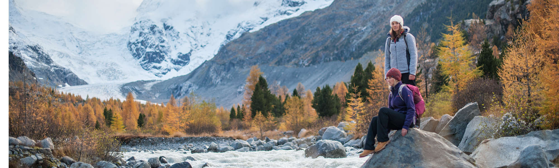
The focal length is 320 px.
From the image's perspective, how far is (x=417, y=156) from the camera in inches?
222

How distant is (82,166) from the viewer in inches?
379

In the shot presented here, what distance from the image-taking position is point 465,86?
17.2m

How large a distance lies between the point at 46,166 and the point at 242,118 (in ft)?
131

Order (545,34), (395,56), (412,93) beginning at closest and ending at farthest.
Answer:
(412,93) < (395,56) < (545,34)

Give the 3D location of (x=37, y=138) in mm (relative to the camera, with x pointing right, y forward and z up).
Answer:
(-8557, 11336, -1931)

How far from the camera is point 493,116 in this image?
868 centimetres

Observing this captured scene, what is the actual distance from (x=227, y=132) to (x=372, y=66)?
1824 cm

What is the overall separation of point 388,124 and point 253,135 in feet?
86.8

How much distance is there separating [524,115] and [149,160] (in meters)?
11.9

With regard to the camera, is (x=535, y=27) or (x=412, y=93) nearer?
(x=412, y=93)

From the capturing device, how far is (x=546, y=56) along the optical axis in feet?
32.9

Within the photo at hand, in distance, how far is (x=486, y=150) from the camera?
24.0 feet

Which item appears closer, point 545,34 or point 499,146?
point 499,146

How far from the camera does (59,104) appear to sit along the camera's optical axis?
16297 mm

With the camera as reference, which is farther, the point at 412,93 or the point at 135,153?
the point at 135,153

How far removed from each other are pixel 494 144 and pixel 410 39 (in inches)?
129

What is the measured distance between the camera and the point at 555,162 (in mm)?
6648

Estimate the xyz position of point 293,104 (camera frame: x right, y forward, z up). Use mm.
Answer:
(1486, 34469, -2177)

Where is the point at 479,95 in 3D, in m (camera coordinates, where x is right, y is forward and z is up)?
(8.91, 14.27, -0.49)

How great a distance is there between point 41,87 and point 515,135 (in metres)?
17.8

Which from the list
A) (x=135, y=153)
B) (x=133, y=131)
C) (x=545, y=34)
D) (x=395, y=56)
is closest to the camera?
(x=395, y=56)

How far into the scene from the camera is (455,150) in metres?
5.96
